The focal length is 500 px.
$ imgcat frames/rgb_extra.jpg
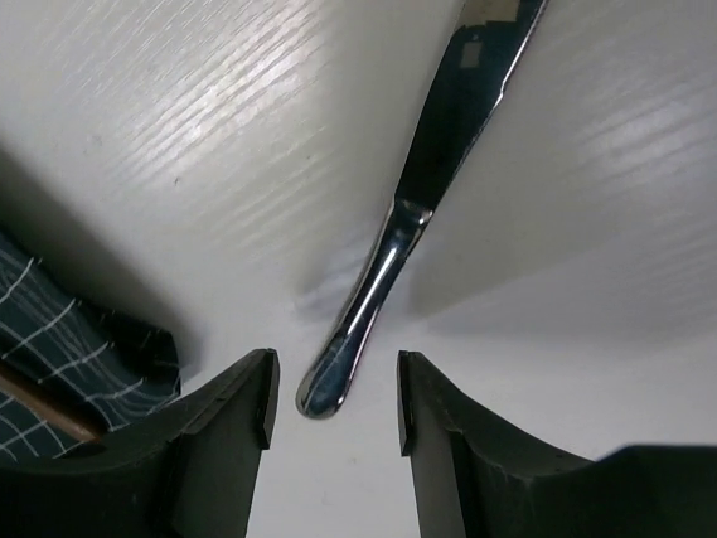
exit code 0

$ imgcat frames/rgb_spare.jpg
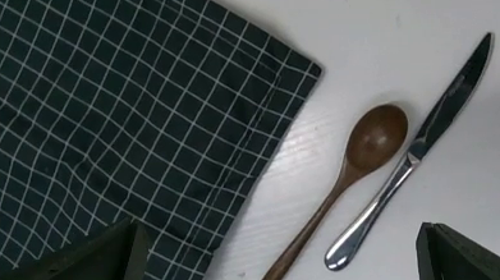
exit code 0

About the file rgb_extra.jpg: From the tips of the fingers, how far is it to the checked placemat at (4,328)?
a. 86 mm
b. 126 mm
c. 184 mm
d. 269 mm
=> b
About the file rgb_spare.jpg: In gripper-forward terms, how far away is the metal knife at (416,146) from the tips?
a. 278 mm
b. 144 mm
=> b
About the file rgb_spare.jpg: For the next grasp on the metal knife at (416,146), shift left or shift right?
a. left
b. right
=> b
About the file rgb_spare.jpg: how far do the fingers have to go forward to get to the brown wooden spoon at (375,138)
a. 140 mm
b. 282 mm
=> a
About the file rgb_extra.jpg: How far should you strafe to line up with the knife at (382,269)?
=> 14 mm to the right
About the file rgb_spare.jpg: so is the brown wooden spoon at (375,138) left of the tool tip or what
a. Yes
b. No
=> b
